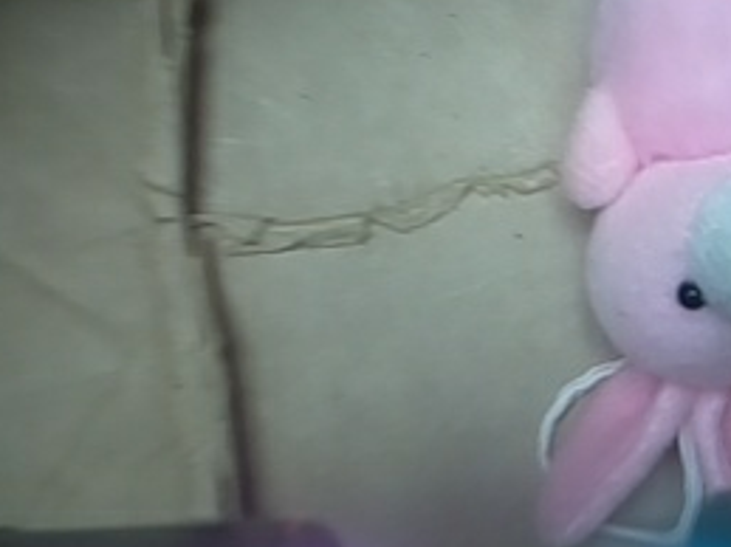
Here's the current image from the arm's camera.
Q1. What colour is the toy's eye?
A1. The visible eye is black.

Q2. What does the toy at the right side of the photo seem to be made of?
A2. It seems to be made of soft, plush fabric.

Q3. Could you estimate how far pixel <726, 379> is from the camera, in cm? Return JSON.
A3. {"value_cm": 12.5}

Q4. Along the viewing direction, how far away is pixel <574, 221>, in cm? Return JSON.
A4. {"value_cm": 14.4}

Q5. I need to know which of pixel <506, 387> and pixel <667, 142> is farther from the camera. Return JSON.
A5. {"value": "pixel <506, 387>"}

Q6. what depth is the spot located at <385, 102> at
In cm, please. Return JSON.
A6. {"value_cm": 14.7}

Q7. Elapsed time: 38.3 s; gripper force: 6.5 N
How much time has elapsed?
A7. The elapsed time is 38.3 s.

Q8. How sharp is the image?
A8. Rather soft and blurry.

